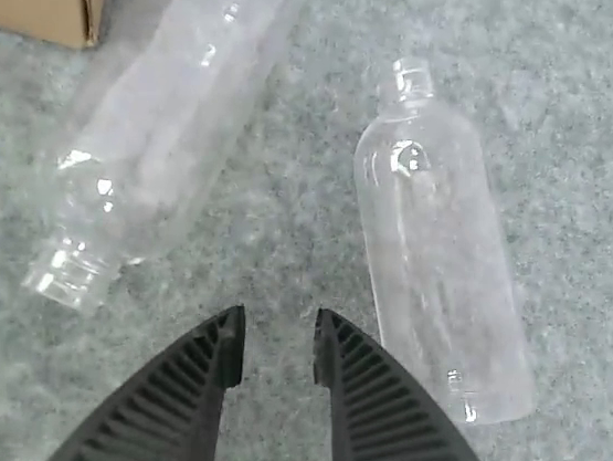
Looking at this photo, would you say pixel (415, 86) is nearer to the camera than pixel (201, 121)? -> no
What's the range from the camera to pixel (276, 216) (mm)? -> About 168 mm from the camera.
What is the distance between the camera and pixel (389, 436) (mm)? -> It's about 90 mm away.
